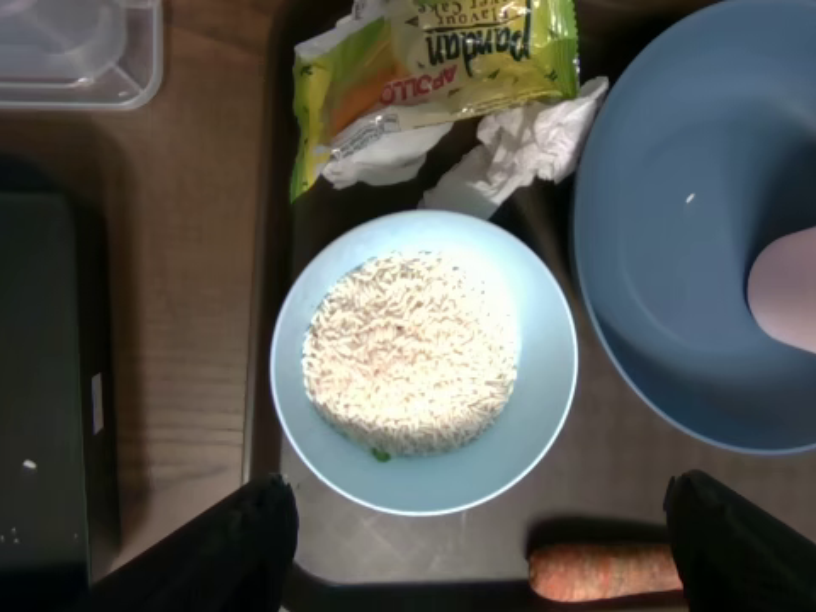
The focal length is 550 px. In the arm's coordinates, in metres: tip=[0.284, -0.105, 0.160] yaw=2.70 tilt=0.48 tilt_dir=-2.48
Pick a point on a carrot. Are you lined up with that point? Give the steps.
Carrot: at (580, 572)
Where the gripper would land: (397, 373)
Offset right in the image ≈ 0.086 m
Offset up in the image ≈ -0.097 m
Image right, in the arm's axes = (cos(yaw), sin(yaw)) = (cos(2.70), sin(2.70)) = (-0.904, 0.427)
Image up, in the arm's axes = (-sin(yaw), cos(yaw)) = (-0.427, -0.904)
Move = offset right × image right + offset up × image up = 0.086 × (-0.904, 0.427) + (-0.097) × (-0.427, -0.904) = (-0.036, 0.124) m
New position = tip + move = (0.284, -0.105) + (-0.036, 0.124) = (0.248, 0.019) m
Distance to move = √((-0.036)² + 0.124²) = 0.129 m
Lined up (within 0.02 m)? 0.129 ≥ 0.02, so no
